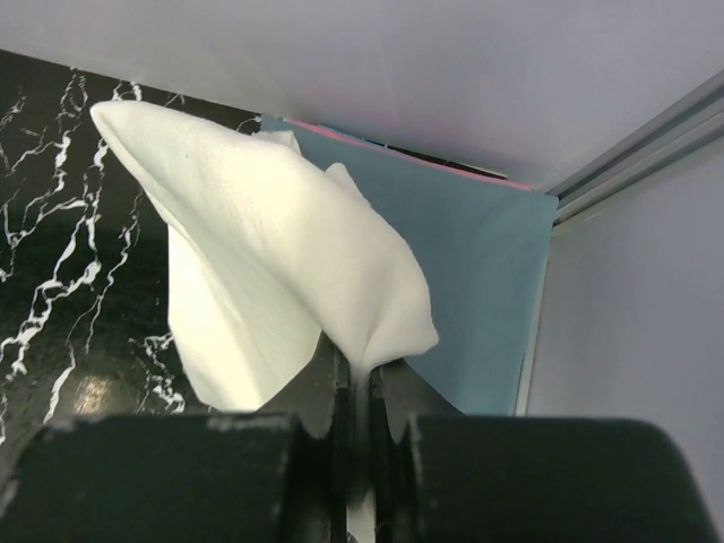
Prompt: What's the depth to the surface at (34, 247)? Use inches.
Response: 15.1

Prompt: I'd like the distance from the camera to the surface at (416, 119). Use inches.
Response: 14.9

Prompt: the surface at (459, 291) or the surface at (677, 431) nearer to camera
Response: surface at (677, 431)

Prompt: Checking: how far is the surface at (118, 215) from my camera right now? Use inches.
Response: 15.6

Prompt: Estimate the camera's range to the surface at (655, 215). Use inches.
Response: 12.3

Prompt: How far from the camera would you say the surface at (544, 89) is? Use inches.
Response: 11.9

